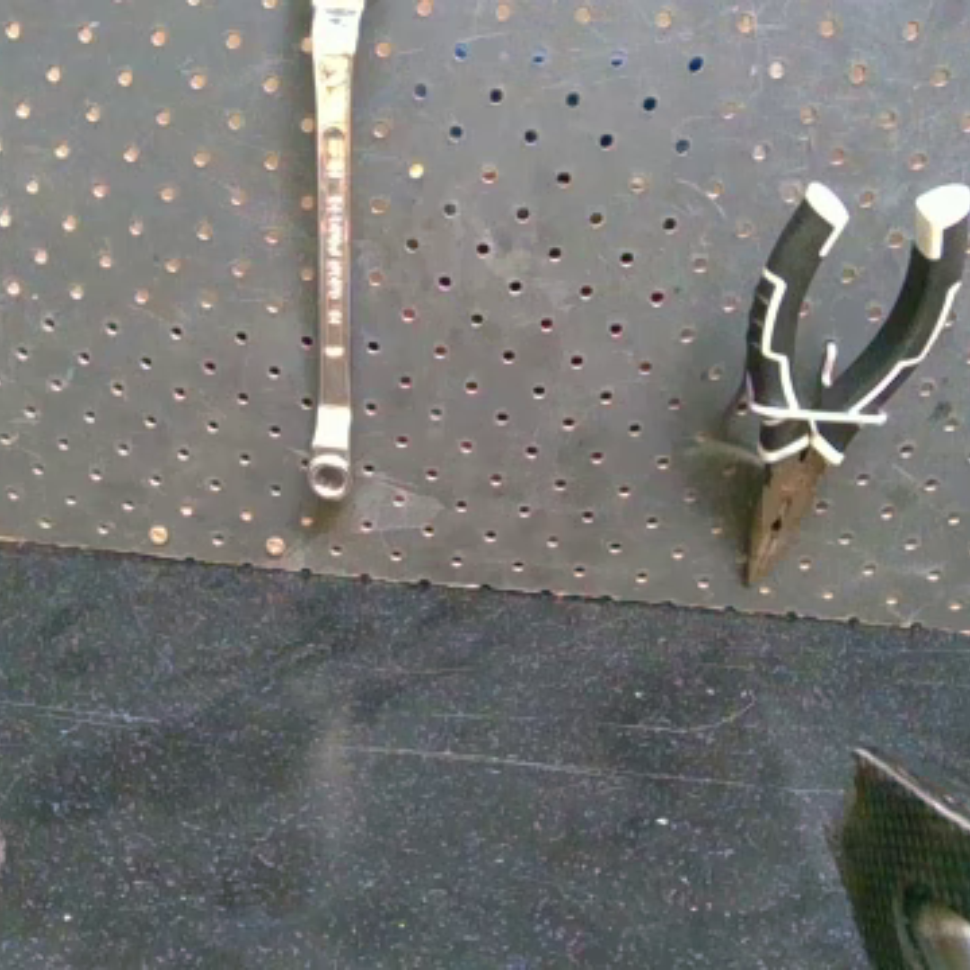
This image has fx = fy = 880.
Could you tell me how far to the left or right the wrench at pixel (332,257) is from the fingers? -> 3.9 centimeters left
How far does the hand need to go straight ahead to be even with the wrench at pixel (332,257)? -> 25.0 centimeters
